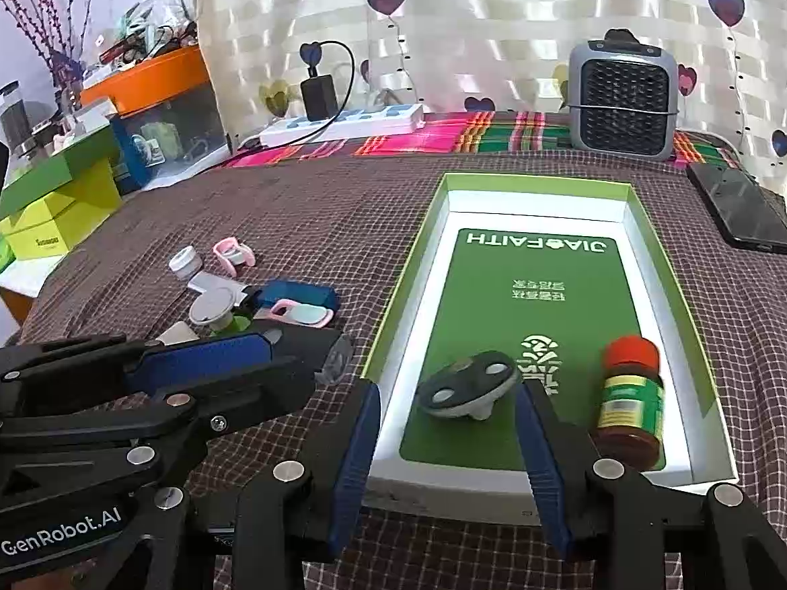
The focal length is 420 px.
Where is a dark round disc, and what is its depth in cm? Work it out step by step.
Location: (468, 385)
Edges: (425, 412), (519, 369)
Apparent size = √((519 − 425)² + (412 − 369)²) = 103 px
Actual size ≈ 4.4 cm
Distance from the camera = focal length × actual size ÷ apparent size = 420 × 4.4 ÷ 103 = 17.9 cm
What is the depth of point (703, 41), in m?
0.425
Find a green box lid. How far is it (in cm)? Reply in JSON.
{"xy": [668, 266], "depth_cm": 20.4}
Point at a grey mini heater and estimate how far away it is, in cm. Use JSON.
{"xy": [623, 98], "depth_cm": 36.2}
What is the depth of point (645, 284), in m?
0.244
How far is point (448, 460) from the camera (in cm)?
16.7
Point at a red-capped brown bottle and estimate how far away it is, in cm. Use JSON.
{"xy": [629, 399], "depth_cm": 14.4}
